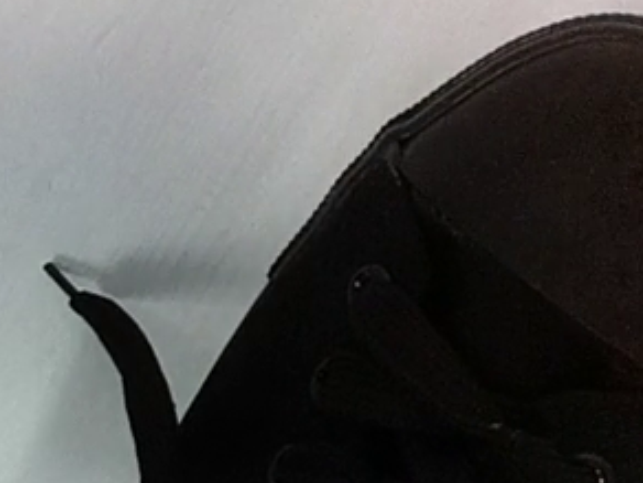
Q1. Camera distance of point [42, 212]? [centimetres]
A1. 21.1 centimetres.

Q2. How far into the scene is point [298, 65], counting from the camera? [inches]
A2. 7.2 inches.

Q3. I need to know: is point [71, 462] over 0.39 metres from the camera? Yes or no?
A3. No.

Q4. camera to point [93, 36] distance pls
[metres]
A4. 0.212 metres.

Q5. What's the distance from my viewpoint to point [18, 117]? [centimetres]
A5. 22.1 centimetres.

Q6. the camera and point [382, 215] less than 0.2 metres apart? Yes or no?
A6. Yes.

